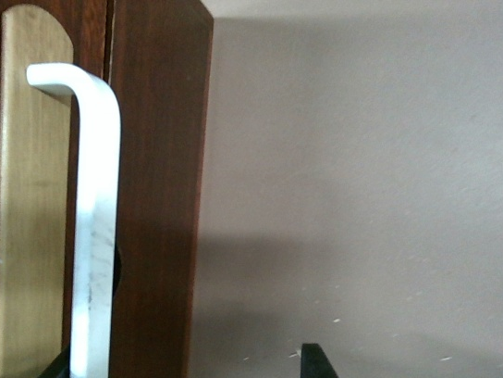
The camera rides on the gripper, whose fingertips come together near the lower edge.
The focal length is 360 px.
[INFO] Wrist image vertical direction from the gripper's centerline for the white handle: up
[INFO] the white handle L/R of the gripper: left
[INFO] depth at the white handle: 120 mm
